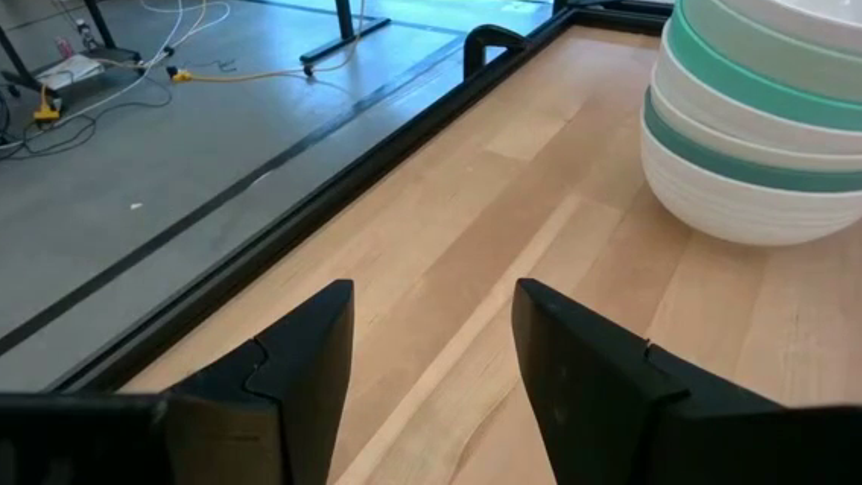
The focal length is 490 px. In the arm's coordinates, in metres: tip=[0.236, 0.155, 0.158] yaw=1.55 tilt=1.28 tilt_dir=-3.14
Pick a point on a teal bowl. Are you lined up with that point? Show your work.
Teal bowl: pixel (757, 174)
Where the gripper would land, going straight down: below the image
Error right in the image: about 0.195 m
Error up in the image: about 0.166 m
Image right, in the arm's axes = (cos(yaw), sin(yaw)) = (cos(1.55), sin(1.55)) = (0.021, 1.000)
Image up, in the arm's axes = (-sin(yaw), cos(yaw)) = (-1.000, 0.021)
Move = error right * image right + error up * image up = 0.195 * (0.021, 1.000) + 0.166 * (-1.000, 0.021) = (-0.162, 0.198) m
New position = tip + move = (0.236, 0.155) + (-0.162, 0.198) = (0.074, 0.353) m
Length of the move = sqrt((-0.162)^2 + 0.198^2) = 0.256 m
Lined up (within 0.02 m)? 0.256 >= 0.02, so no
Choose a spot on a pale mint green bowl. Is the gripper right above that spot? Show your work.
Pale mint green bowl: pixel (798, 105)
Where the gripper would land, going straight down: below the image
Error right in the image: about 0.195 m
Error up in the image: about 0.158 m
Image right, in the arm's axes = (cos(yaw), sin(yaw)) = (cos(1.55), sin(1.55)) = (0.021, 1.000)
Image up, in the arm's axes = (-sin(yaw), cos(yaw)) = (-1.000, 0.021)
Move = error right * image right + error up * image up = 0.195 * (0.021, 1.000) + 0.158 * (-1.000, 0.021) = (-0.154, 0.198) m
New position = tip + move = (0.236, 0.155) + (-0.154, 0.198) = (0.082, 0.353) m
Length of the move = sqrt((-0.154)^2 + 0.198^2) = 0.251 m
Lined up (within 0.02 m)? 0.251 >= 0.02, so no
